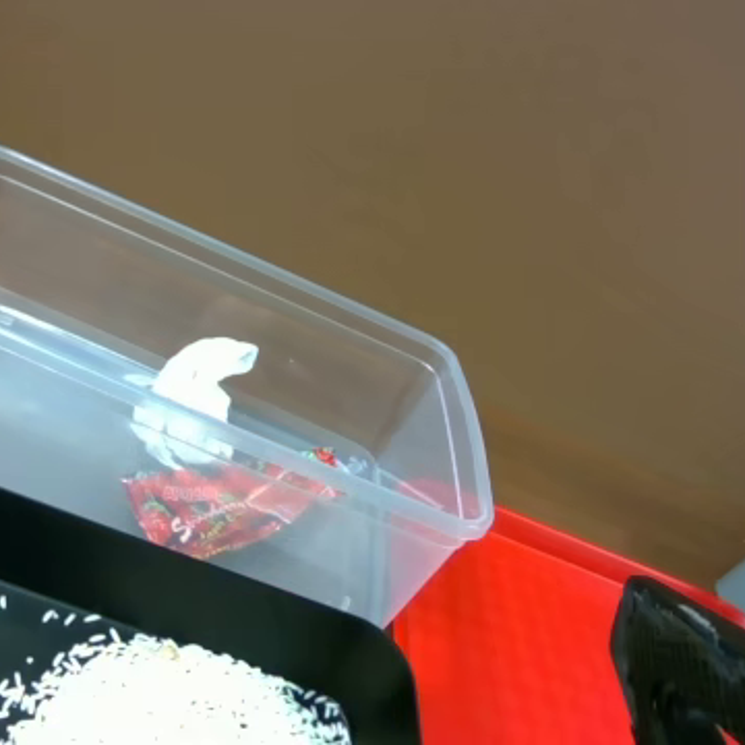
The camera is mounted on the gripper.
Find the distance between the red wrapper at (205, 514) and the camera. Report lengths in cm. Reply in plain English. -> The red wrapper at (205, 514) lies at roughly 27.7 cm from the camera.
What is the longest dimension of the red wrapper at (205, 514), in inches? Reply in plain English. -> Along its longest axis, the red wrapper at (205, 514) measures 2.9 in.
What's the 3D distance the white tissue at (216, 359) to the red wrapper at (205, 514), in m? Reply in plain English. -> The segment joining the white tissue at (216, 359) and the red wrapper at (205, 514) has a length of 0.122 m.
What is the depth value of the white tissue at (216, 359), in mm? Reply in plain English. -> The white tissue at (216, 359) has a depth from the camera of 380 mm.
